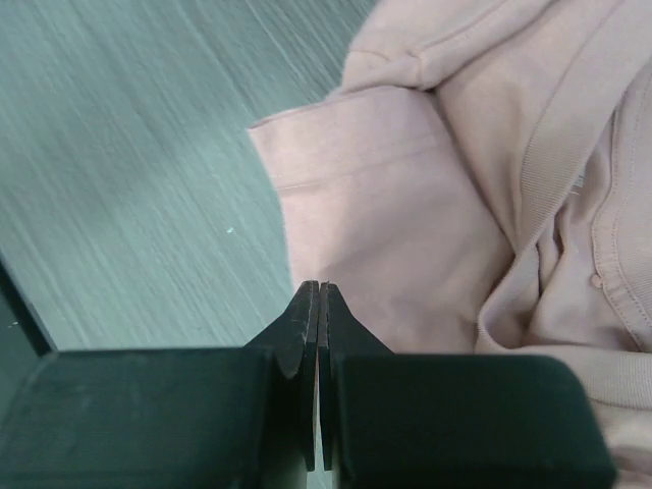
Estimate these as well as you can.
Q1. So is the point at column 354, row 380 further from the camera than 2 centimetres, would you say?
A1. yes

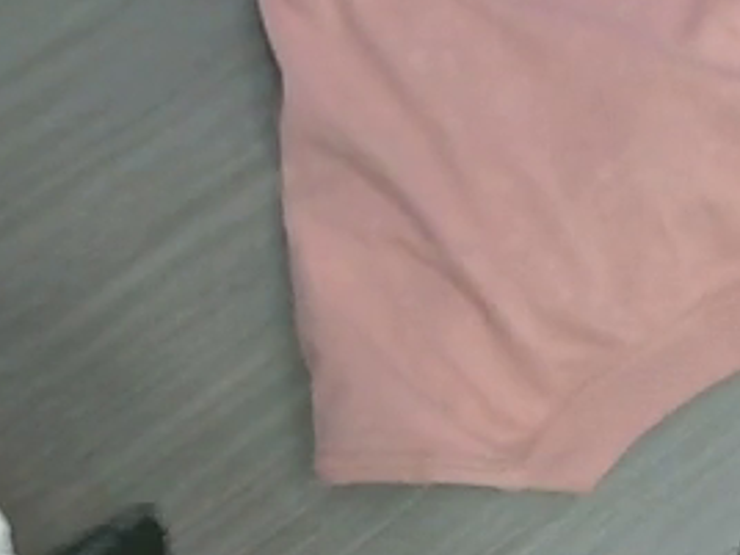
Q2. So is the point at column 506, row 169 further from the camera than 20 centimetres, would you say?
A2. yes

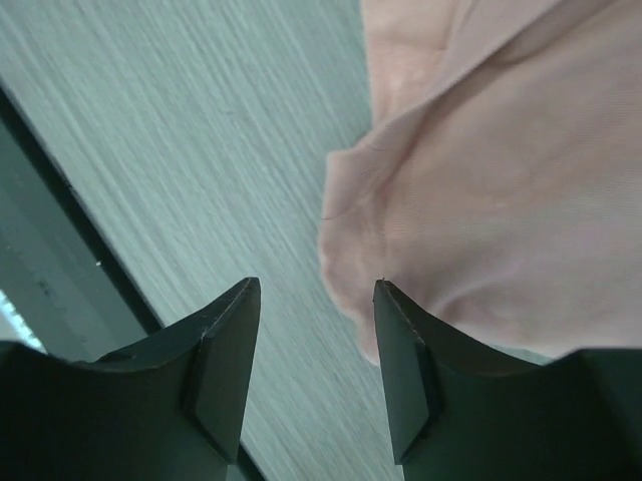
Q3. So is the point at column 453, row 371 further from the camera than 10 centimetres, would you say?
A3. no

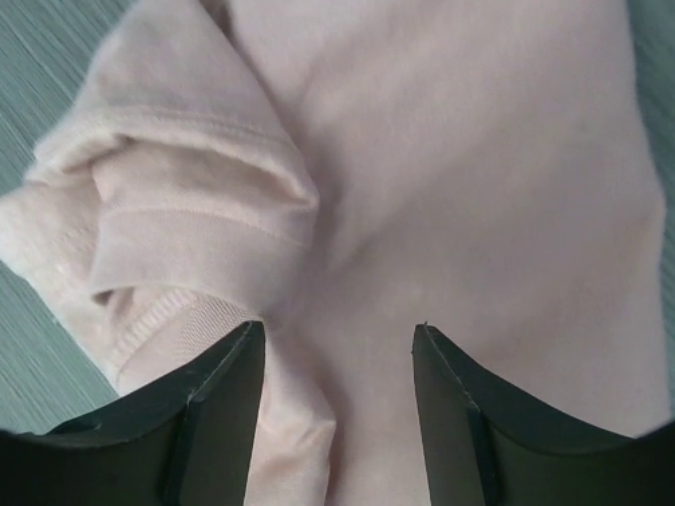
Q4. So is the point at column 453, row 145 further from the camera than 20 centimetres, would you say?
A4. no

